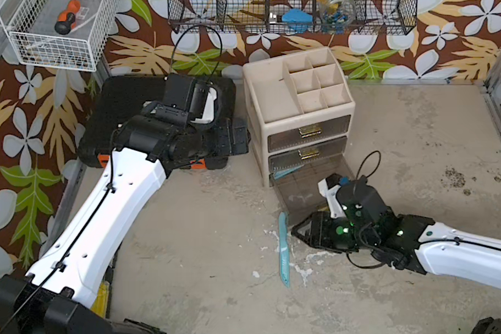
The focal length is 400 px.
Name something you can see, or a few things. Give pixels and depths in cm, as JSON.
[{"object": "blue item in basket", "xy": [297, 18], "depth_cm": 96.9}]
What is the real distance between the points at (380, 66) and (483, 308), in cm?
69.5
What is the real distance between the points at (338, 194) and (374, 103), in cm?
56.5
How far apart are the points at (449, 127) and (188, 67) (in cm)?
78.6
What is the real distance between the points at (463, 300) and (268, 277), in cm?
41.1
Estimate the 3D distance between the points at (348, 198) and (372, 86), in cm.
63.1
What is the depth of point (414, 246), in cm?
59.7
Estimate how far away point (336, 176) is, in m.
0.802
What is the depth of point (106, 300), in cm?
81.2
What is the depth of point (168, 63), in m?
1.216
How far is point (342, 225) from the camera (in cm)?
73.1
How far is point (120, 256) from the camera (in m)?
0.903
